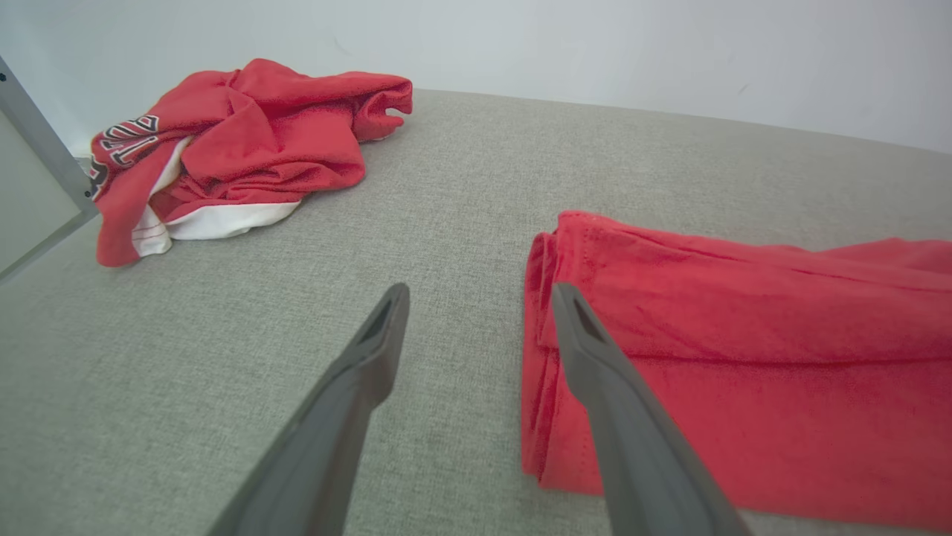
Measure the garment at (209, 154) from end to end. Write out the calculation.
Physical size ≈ 20.4 cm
Opposite edges: (91, 187), (410, 101)
Apparent size = √((410 - 91)² + (187 - 101)²) = 330 px
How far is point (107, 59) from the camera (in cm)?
55.1
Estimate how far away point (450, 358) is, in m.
0.156
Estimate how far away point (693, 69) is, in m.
0.473
